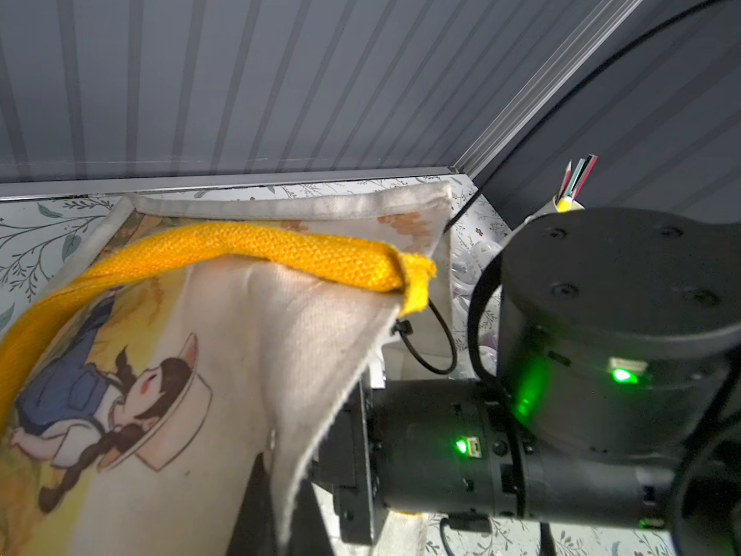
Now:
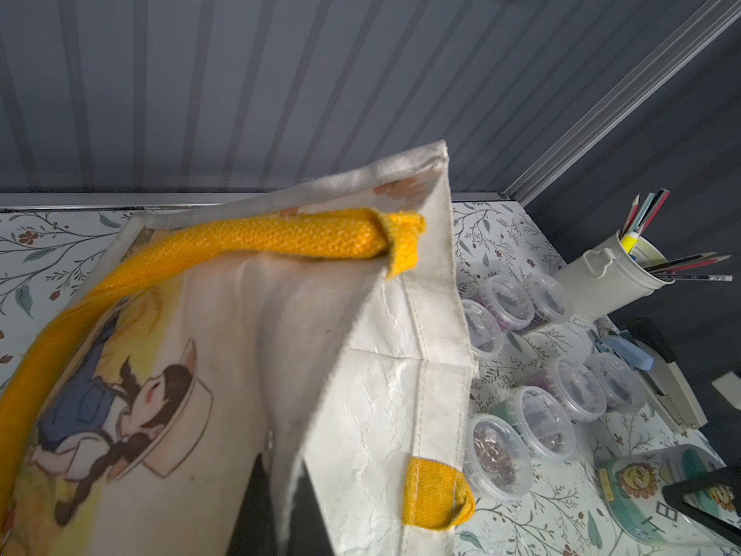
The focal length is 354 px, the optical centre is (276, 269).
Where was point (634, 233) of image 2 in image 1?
[568, 197]
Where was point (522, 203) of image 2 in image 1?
[470, 175]
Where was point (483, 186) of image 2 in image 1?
[433, 161]
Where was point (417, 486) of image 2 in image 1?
hidden
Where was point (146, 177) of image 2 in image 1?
[89, 163]
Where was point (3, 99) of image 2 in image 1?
out of view
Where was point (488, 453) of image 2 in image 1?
hidden
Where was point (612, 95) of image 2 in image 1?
[546, 67]
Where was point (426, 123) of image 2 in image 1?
[373, 101]
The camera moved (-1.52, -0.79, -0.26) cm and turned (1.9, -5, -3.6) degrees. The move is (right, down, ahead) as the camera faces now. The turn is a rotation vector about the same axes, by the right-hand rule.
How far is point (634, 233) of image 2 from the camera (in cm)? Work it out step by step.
Same point in image 1: (568, 197)
Lens distortion: small
Corrected for the turn = (568, 197) rotated by (-1.9, 5, 3.6) degrees = (626, 225)
Disparity in x = 626 - 634 = -8 px, too small to triangulate
Estimated depth: about 51.9 cm
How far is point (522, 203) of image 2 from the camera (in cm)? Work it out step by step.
Same point in image 1: (470, 175)
Lens distortion: small
Corrected for the turn = (470, 175) rotated by (-1.9, 5, 3.6) degrees = (516, 197)
Disparity in x = 516 - 522 = -6 px, too small to triangulate
Estimated depth: about 74.5 cm
